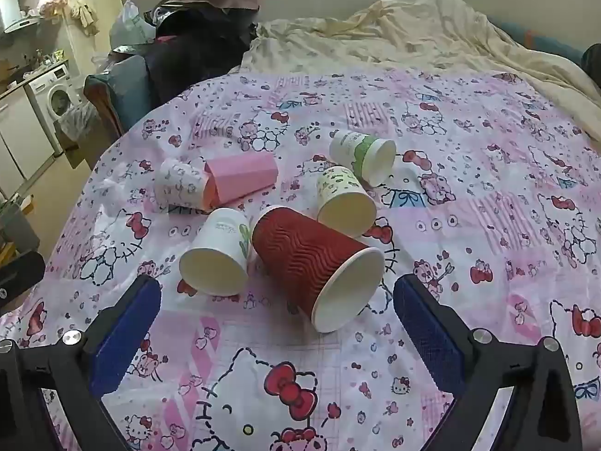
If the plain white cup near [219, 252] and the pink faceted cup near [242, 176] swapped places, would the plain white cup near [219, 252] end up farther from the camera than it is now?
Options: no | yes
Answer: yes
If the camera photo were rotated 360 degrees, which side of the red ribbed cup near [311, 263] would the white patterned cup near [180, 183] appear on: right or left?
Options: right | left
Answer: left
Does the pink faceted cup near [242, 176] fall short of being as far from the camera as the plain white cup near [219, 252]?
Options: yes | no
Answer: no
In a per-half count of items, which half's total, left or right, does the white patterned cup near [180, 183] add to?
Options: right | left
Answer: left
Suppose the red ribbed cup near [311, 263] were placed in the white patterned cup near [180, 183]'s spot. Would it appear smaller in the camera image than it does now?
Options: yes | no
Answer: yes
